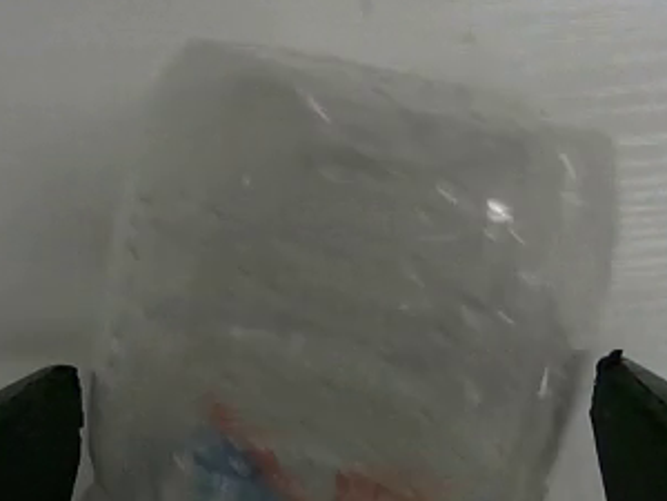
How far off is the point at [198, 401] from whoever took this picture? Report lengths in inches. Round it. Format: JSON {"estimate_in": 5}
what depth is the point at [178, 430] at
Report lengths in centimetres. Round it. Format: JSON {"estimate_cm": 13}
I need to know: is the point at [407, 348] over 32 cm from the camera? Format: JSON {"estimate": false}
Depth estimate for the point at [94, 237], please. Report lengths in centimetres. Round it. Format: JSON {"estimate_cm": 17}
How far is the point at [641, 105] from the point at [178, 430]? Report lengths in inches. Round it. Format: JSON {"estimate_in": 4}
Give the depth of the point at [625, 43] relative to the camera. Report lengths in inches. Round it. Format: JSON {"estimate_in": 6}
